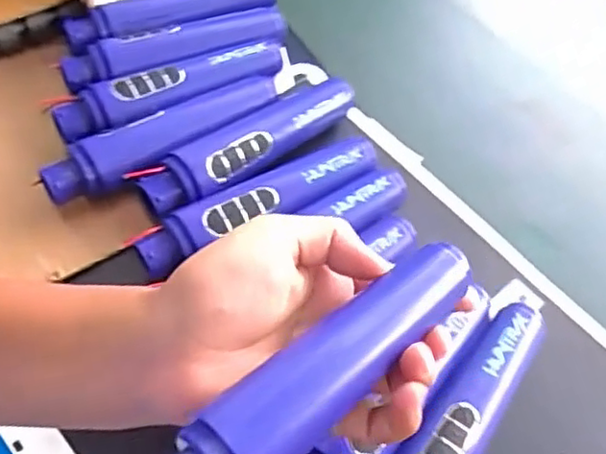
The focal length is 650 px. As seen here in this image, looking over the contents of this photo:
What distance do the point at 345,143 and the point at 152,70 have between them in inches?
5.69

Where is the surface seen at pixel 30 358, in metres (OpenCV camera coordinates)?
(-0.114, 0.055, 0.274)

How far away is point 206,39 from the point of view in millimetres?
499

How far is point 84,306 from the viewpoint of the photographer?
0.280 meters

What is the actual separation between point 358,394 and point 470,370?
12.1 centimetres

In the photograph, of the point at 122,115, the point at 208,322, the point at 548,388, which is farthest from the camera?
the point at 122,115

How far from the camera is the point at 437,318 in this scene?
0.982 feet

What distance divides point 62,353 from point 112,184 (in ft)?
0.557

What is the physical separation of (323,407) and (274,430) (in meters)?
0.024

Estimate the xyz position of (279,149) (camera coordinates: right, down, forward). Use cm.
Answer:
(-1.6, -5.5, 46.0)

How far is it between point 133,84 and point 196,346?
0.807ft

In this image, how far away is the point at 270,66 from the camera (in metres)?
0.503

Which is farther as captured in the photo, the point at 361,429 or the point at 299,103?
the point at 299,103

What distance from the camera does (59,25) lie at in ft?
1.645

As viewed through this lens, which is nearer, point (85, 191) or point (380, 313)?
point (380, 313)

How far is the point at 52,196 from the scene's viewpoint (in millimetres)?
420

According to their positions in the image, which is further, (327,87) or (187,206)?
(327,87)

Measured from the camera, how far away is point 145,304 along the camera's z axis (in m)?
0.272

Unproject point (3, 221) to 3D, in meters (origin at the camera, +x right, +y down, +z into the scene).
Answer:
(-0.193, -0.004, 0.425)

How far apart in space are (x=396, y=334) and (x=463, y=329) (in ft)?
0.371

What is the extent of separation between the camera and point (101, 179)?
41.7 cm

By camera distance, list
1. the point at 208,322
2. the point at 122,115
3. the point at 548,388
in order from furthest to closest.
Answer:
1. the point at 122,115
2. the point at 548,388
3. the point at 208,322

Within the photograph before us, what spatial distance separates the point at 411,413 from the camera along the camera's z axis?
27.3 cm
